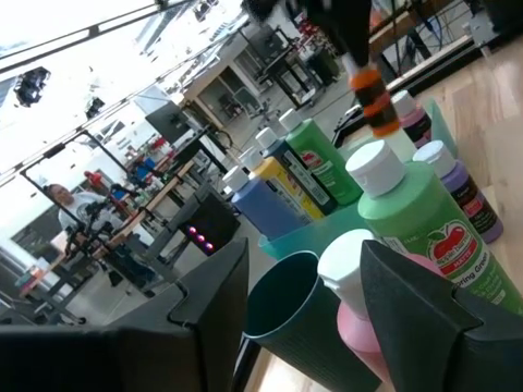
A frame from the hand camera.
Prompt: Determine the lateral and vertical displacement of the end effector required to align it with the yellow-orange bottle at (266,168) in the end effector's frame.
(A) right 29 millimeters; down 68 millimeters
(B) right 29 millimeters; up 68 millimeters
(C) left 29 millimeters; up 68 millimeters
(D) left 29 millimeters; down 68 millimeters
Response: (D)

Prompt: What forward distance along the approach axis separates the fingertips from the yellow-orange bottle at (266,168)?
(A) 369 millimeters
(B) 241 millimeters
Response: (A)

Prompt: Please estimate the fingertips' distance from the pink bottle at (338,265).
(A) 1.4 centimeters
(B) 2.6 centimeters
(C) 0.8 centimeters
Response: (B)

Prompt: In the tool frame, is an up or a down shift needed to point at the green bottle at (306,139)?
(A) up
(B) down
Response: (B)

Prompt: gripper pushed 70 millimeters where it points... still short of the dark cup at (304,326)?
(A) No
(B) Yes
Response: (B)

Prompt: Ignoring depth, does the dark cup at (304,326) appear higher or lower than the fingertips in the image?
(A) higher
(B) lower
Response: (B)

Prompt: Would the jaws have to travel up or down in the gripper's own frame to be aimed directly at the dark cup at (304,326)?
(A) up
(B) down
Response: (B)

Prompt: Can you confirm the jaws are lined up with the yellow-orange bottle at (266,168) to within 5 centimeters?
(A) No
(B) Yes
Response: (A)

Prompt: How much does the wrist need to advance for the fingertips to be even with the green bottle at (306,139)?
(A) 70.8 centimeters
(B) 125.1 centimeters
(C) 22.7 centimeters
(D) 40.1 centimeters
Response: (D)

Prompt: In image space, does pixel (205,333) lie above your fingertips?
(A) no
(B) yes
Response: (A)

